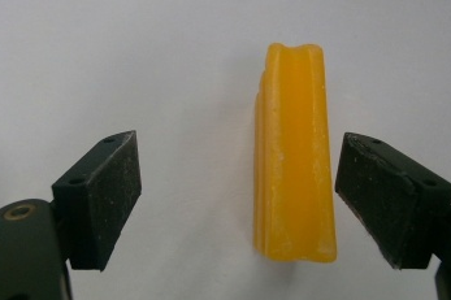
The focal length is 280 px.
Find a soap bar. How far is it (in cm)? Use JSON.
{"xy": [294, 231], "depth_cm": 12.0}
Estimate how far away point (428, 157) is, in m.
0.20
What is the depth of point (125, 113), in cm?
21.1
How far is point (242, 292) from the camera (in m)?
0.18
